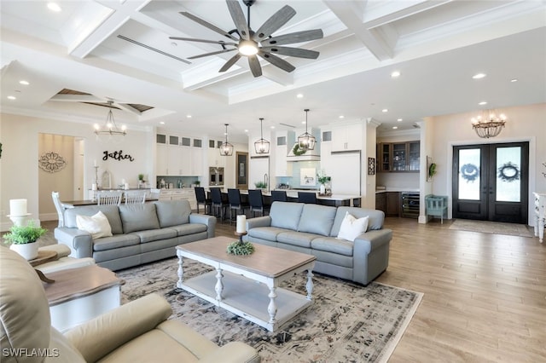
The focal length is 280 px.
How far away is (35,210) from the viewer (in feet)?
22.2

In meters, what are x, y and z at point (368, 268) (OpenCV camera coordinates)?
(1.15, 1.06, 3.32)

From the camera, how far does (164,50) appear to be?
4.02 meters

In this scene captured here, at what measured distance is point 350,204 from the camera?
21.2 feet

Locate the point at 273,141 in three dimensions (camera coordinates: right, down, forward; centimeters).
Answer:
(2, -143, 967)

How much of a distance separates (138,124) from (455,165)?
9856mm

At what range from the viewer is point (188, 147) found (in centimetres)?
1014

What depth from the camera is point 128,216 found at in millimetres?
4379

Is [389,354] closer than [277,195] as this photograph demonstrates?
Yes

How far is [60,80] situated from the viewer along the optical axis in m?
4.49

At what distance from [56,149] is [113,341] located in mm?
9251

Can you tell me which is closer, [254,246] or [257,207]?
[254,246]

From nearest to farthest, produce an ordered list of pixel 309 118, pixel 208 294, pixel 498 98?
1. pixel 208 294
2. pixel 498 98
3. pixel 309 118

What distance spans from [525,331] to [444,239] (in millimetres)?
3608

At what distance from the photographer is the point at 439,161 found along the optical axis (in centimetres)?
858

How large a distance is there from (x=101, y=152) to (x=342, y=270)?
758 centimetres

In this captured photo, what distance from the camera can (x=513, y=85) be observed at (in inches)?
179

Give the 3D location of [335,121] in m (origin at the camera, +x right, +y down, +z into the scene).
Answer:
(1.75, -1.68, 7.70)

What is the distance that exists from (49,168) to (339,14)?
9.31 metres

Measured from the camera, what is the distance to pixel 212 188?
26.5 feet

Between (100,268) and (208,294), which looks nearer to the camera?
(100,268)

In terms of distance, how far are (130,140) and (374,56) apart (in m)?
7.54

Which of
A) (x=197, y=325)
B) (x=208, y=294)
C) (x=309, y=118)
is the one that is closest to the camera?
(x=197, y=325)
